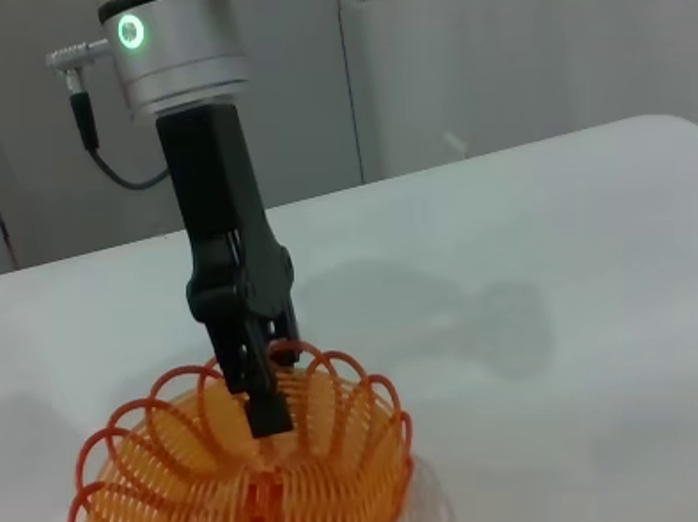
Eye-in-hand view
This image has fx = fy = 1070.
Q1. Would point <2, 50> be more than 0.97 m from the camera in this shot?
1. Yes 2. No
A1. 1

